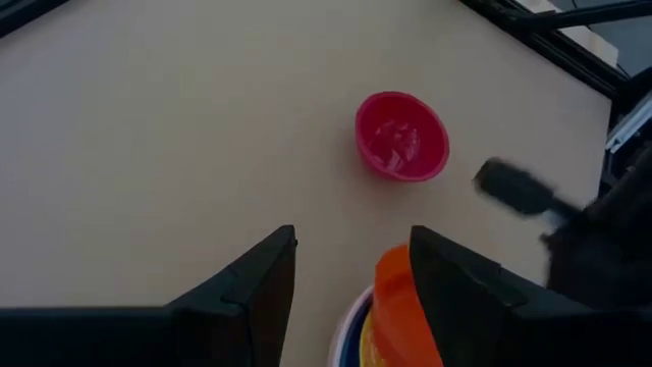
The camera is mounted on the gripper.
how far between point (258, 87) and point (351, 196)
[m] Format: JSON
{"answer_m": 0.180}

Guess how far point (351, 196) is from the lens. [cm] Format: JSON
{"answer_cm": 38.7}

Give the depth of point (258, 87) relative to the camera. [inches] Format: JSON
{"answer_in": 16.2}

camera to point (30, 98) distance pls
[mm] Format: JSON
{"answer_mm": 328}

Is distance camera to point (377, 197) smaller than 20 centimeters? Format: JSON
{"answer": false}

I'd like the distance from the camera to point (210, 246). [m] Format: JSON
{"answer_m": 0.321}

